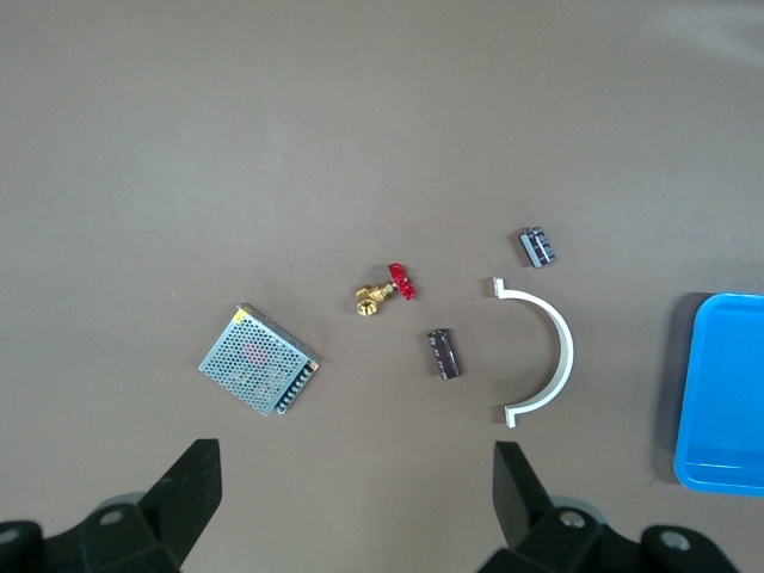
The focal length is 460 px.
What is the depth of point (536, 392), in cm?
62.9
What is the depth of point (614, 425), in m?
0.63
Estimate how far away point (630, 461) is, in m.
0.64
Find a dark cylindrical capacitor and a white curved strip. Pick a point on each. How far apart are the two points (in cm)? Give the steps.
Dark cylindrical capacitor: at (442, 346), depth ~ 60.4 cm
White curved strip: at (553, 388), depth ~ 60.1 cm
Offset in the image plane ~ 15.5 cm
Depth offset = 60.4 - 60.1 = 0.3 cm
Straight-line distance = sqrt(offset in the image plane**2 + depth offset**2) = sqrt(15.5**2 + 0.3**2) = 15.5 cm
